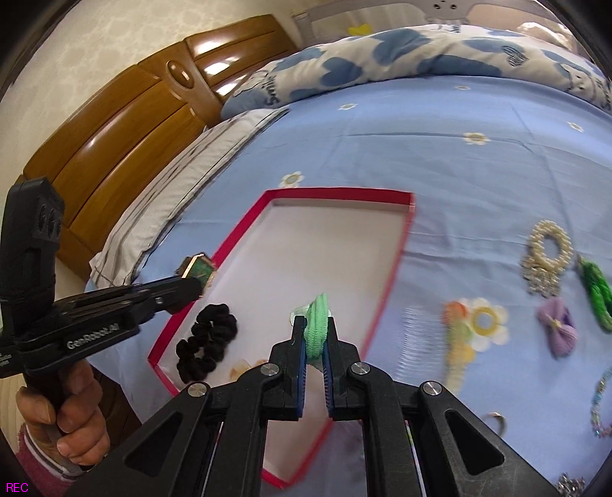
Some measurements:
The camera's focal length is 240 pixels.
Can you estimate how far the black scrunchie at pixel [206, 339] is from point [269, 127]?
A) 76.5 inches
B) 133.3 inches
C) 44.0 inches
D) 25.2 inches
D)
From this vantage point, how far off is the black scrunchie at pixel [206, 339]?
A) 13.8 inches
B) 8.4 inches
B)
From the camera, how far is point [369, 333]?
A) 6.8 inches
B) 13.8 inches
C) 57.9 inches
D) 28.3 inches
A)
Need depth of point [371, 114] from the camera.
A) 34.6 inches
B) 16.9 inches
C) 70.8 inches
B)
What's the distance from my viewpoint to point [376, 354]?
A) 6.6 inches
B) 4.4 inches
A)
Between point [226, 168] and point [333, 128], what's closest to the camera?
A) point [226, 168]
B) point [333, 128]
B)
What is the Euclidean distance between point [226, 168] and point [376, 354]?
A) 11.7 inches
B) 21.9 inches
B)
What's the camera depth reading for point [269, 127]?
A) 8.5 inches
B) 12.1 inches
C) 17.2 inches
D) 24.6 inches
D)
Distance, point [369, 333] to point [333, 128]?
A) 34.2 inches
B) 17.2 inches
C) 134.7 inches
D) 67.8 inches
B)
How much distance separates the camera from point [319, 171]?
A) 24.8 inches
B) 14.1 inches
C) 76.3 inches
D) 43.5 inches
B)
